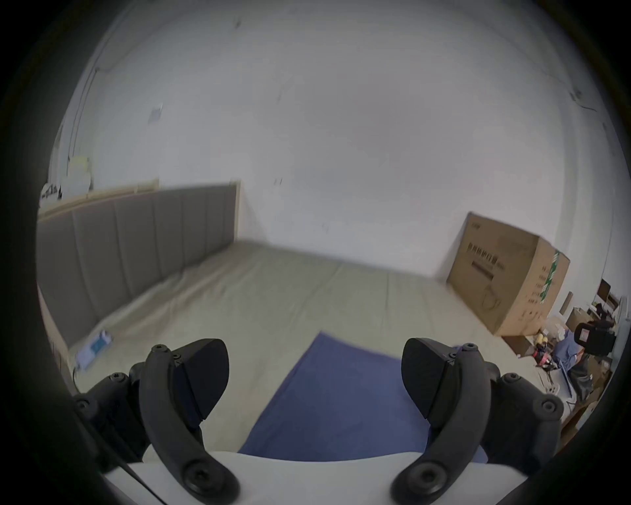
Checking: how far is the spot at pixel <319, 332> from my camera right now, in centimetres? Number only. 53.7
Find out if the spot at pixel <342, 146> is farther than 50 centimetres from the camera yes
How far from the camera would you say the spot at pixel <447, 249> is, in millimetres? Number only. 1049
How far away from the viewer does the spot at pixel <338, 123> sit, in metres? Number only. 0.902
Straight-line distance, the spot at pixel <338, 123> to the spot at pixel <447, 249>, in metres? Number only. 1.050
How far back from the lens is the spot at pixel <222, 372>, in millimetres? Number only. 80
